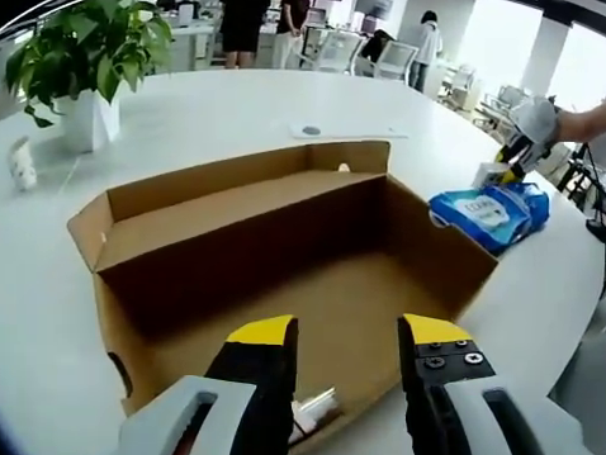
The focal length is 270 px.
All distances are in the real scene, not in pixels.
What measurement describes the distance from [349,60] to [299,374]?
2.78 metres

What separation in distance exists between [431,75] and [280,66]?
7.313 ft

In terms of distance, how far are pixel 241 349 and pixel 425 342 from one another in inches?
2.48

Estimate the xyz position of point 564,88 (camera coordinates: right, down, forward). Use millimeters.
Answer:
(4014, -2128, 2206)

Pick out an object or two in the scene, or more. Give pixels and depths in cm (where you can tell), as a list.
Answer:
- open cardboard shoe box (271, 247): 24.7 cm
- white round table (227, 108): 58.0 cm
- blue wipes pack (483, 213): 32.9 cm
- potted plant (85, 57)

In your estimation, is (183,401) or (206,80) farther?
(206,80)

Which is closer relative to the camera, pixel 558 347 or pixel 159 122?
pixel 558 347

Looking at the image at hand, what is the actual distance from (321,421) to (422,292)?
0.583ft

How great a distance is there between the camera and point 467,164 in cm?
53.0

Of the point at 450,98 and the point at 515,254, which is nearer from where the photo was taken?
the point at 515,254

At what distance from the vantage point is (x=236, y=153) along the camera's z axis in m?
0.43

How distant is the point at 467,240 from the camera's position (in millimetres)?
214

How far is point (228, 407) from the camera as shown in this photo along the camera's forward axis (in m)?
0.06

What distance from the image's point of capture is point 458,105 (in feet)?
11.96

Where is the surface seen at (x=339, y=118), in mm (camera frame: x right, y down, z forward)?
(82, -263, 606)

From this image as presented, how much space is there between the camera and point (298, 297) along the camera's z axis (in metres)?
0.26

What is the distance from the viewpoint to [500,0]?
2549mm

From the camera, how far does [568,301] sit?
0.824 ft
